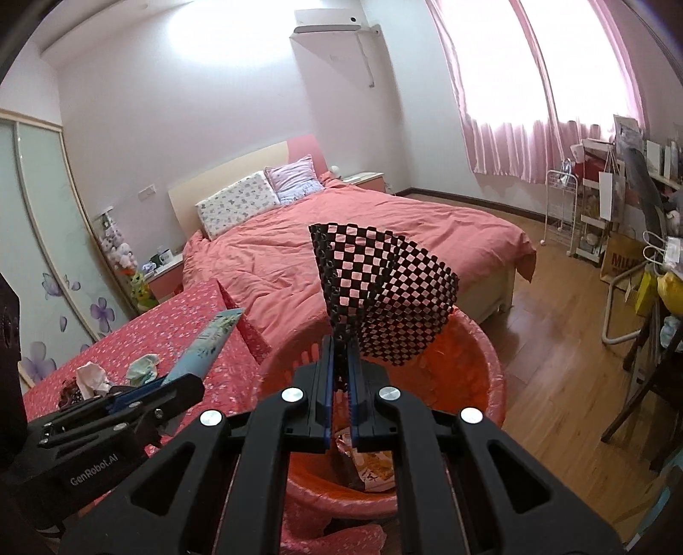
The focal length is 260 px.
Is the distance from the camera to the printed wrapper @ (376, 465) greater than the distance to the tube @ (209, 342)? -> yes
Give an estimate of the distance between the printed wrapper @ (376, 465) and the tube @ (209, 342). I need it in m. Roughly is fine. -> ~0.33 metres
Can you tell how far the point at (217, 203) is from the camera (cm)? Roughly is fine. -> ~189 centimetres
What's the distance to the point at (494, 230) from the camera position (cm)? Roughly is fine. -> ~90 centimetres
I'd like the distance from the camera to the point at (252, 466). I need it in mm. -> ~47 millimetres
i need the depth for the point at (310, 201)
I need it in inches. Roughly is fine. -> ~77 inches
